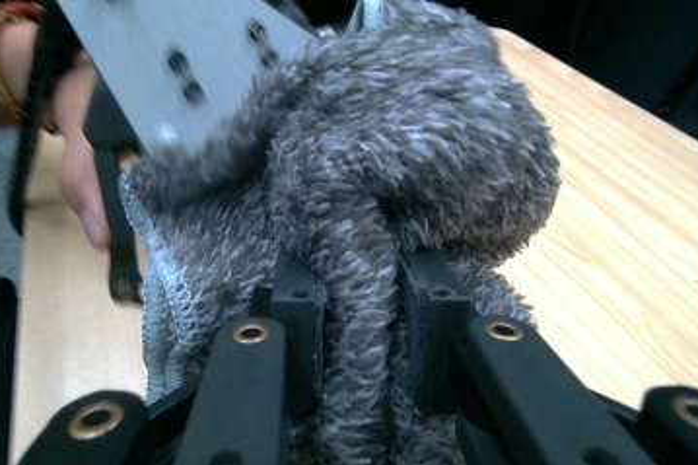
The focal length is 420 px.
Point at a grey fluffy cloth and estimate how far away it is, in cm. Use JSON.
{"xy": [380, 156], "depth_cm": 8.2}
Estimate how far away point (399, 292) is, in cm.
8.7
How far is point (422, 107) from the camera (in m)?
0.08
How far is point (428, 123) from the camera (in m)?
0.08
